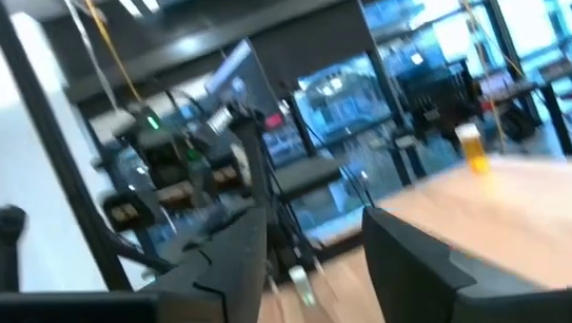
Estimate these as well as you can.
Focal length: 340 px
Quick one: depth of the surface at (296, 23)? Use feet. 11.6
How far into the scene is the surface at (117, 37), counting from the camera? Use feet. 11.5
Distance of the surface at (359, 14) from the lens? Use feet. 11.6
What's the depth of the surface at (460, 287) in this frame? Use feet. 0.2
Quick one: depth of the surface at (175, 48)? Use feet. 11.5
